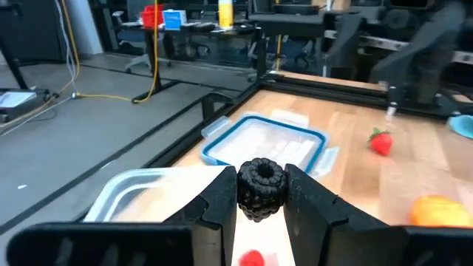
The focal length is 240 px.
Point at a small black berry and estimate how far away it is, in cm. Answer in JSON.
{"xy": [260, 189], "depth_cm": 9.2}
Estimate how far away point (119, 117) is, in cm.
239.3
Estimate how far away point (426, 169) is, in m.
0.355
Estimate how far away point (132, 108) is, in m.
2.574
